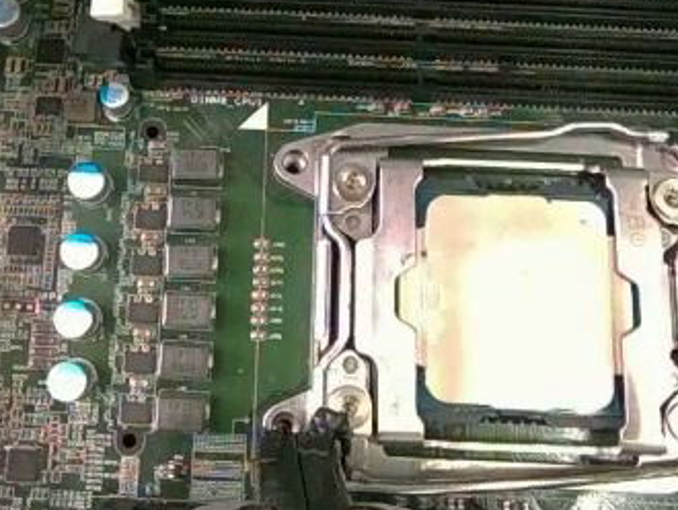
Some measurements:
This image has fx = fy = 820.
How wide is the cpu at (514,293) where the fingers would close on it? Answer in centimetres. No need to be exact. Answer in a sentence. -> To fit around the cpu at (514,293), the fingers should spread 4 cm.
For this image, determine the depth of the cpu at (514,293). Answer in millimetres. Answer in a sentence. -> Relative to the camera, the cpu at (514,293) sits at a depth of 169 mm.
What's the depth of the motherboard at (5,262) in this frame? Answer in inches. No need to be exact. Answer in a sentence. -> The distance from the camera to the motherboard at (5,262) is 7 in.
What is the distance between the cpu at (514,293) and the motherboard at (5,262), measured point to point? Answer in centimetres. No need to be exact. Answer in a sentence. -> The actual distance between the cpu at (514,293) and the motherboard at (5,262) is close to 11 cm.
